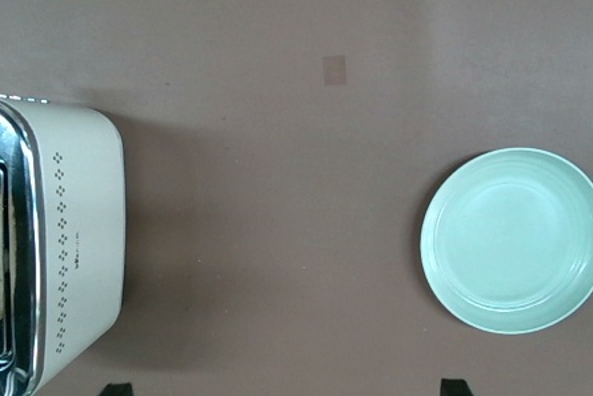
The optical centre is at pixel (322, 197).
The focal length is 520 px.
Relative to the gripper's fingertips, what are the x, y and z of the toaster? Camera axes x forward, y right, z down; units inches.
(8.4, -8.7, -2.4)
